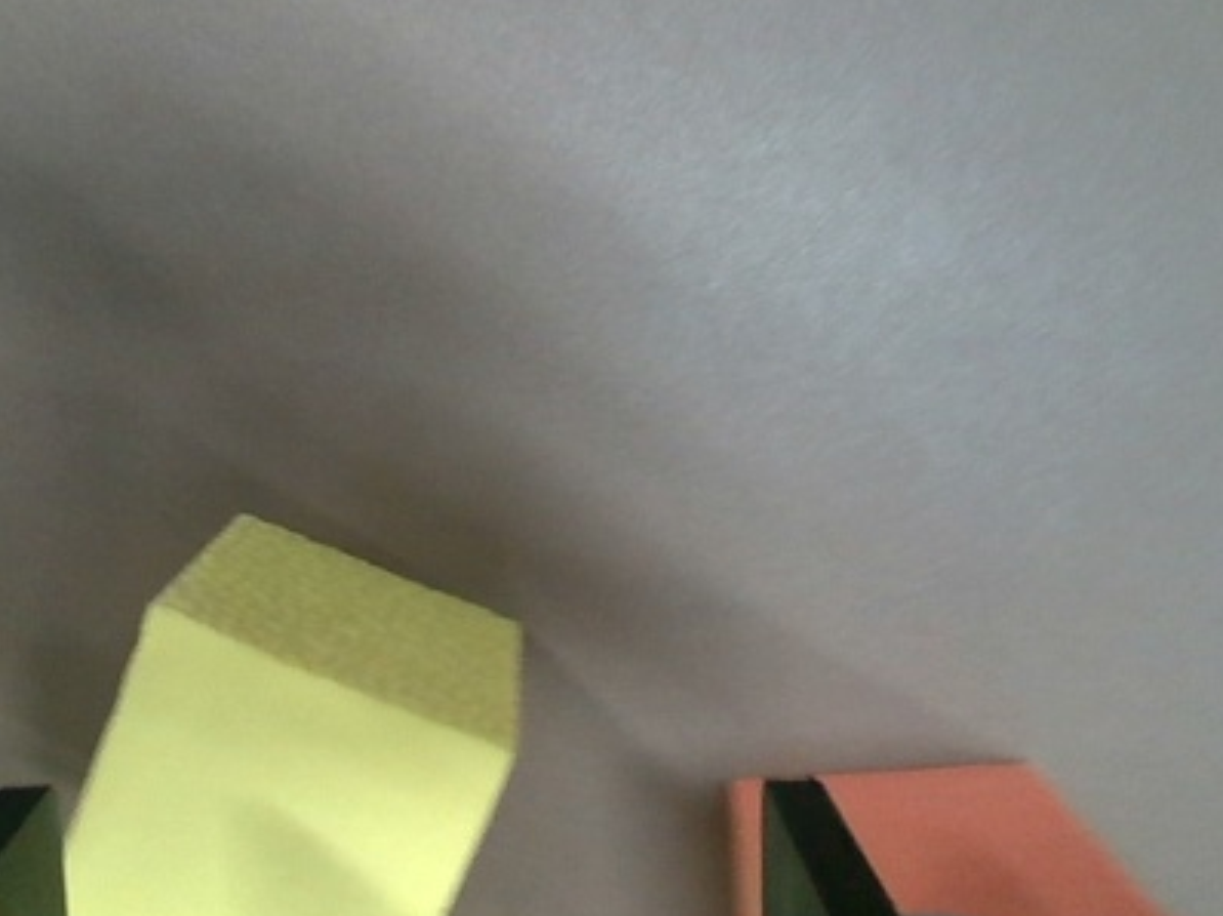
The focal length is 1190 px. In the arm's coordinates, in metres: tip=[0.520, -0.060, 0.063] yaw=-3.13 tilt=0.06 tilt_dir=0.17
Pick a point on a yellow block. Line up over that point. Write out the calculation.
Yellow block: at (305, 837)
Going straight down, the gripper lands at: (415, 792)
Error right in the picture ≈ -0.016 m
Error up in the picture ≈ -0.007 m
Picture right, in the arm's axes = (cos(yaw), sin(yaw)) = (cos(-3.13), sin(-3.13)) = (-1.000, -0.012)
Picture up, in the arm's axes = (-sin(yaw), cos(yaw)) = (0.012, -1.000)
Move = error right × picture right + error up × picture up = -0.016 × (-1.000, -0.012) + (-0.007) × (0.012, -1.000) = (0.016, 0.007) m
Goal = tip + move = (0.520, -0.060) + (0.016, 0.007) = (0.536, -0.053) m
Distance to move = √(0.016² + 0.007²) = 0.017 m
Lined up to begin with (within 0.02 m)? 0.017 < 0.02, so yes
